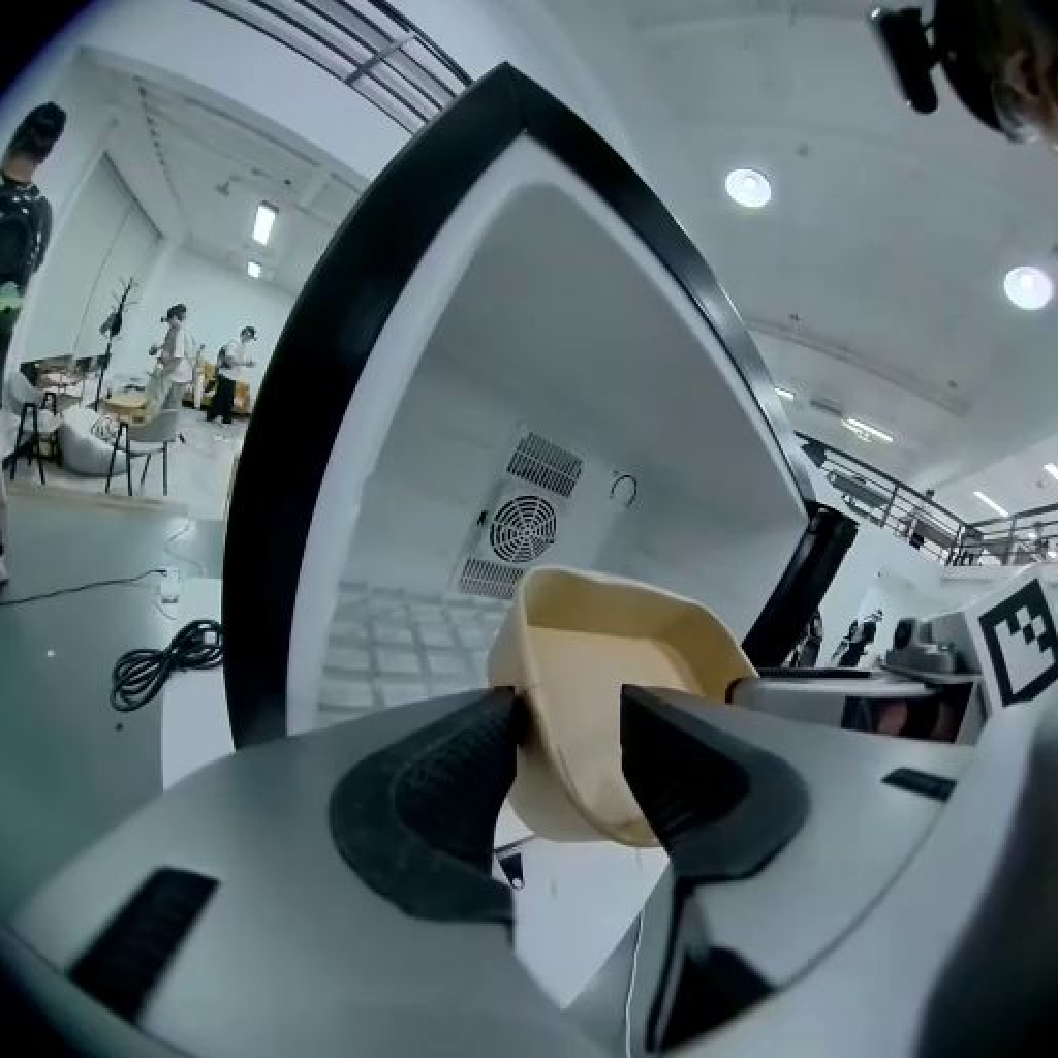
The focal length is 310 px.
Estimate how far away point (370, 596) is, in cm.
23.9
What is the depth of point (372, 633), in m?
0.201
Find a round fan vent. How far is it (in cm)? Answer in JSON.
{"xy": [525, 523], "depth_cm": 33.5}
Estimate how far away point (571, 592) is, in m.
0.139
